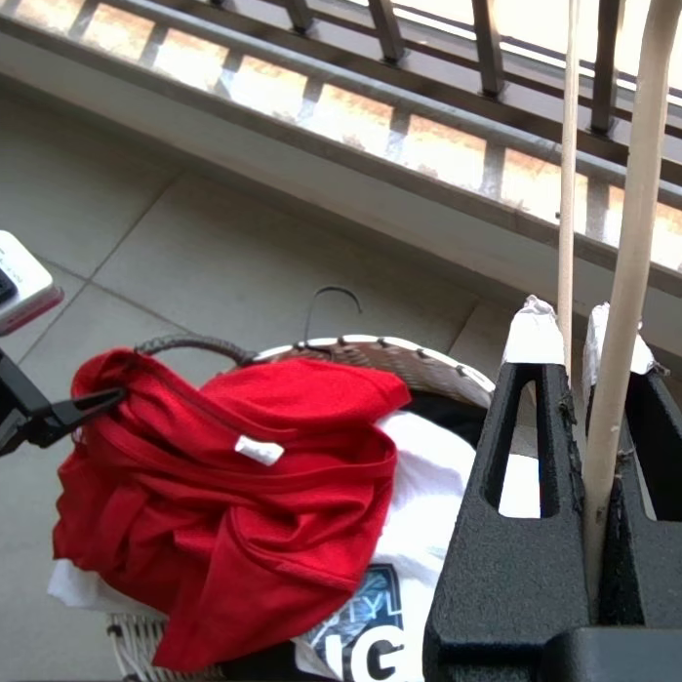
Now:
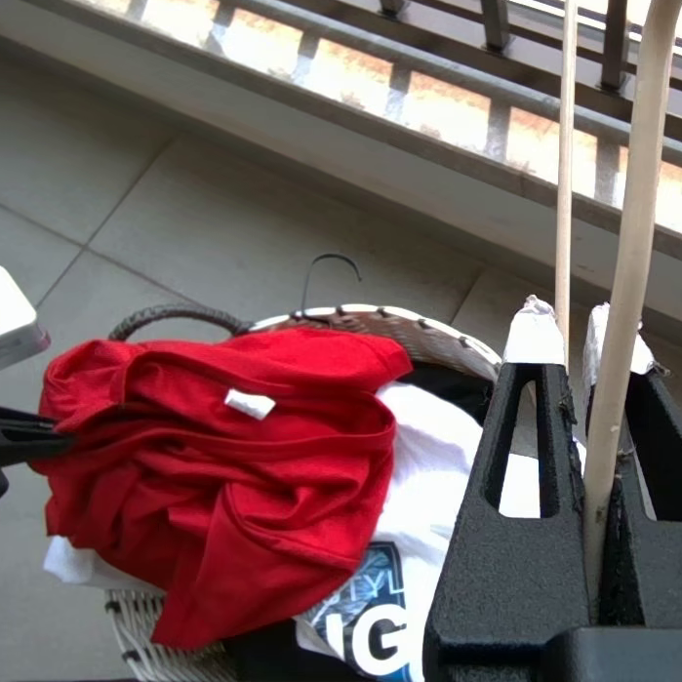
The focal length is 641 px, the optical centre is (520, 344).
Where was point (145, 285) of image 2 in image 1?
[148, 318]
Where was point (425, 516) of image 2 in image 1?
[423, 539]
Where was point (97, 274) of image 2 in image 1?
[100, 307]
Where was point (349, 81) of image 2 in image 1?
[351, 124]
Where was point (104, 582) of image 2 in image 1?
[107, 606]
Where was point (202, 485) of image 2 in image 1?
[207, 509]
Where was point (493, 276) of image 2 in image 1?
[487, 309]
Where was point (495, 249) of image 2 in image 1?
[490, 283]
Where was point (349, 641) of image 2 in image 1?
[348, 662]
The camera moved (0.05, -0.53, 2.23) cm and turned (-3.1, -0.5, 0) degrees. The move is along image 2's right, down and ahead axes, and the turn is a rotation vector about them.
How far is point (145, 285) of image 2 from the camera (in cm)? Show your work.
Same point in image 1: (148, 318)
Lens distortion: small
Without the rotation = (148, 318) rotated by (3.1, 0.5, 0) degrees = (154, 283)
Shift in x = 154 − 145 = 9 px, too small to triangulate
Depth by eye ≈ 95.1 cm
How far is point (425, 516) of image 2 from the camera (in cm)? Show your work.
Same point in image 1: (423, 539)
Lens distortion: small
Without the rotation = (423, 539) rotated by (3.1, 0.5, 0) degrees = (430, 501)
Shift in y = 501 − 516 = -15 px
Pixels from centre = 501 − 344 = 157 px
Depth = (focal length × move down − pixels from centre × move ahead) ÷ shift = (641 × (-0.53) − 157 × 2.23) ÷ (-15) = (-339.73 − 350.11) ÷ (-15) = -689.84 ÷ (-15) = 46.0 cm
